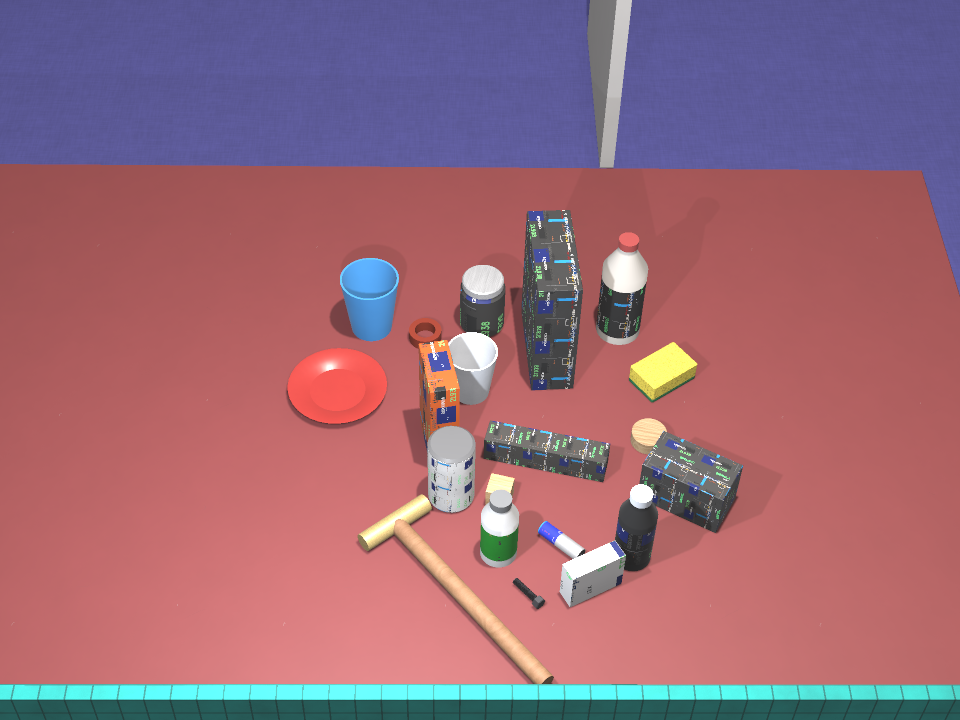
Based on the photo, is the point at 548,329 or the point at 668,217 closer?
the point at 548,329

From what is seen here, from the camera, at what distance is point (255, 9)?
4191mm

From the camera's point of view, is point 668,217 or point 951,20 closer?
point 668,217

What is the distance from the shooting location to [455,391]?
2.072m

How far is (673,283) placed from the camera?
245.1cm

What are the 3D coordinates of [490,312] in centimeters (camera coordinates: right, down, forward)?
(1.6, -7.3, 231.7)

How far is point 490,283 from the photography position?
7.552ft

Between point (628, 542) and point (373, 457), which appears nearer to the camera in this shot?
point (628, 542)

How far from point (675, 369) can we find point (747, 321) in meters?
0.190

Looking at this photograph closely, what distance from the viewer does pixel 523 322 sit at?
2.373 metres

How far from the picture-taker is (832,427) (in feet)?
7.407

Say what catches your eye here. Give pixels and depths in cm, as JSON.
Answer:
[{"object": "box", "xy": [691, 481], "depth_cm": 208.7}, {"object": "hammer", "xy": [452, 583], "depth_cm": 203.4}]

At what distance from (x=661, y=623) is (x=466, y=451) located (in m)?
0.350

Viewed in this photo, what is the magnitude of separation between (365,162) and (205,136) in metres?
0.420

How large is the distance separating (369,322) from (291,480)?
289 millimetres

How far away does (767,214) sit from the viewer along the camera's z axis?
2564mm

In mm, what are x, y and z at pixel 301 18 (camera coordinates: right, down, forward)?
(-493, -942, 4167)

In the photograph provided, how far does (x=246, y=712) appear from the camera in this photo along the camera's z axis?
1.770 metres
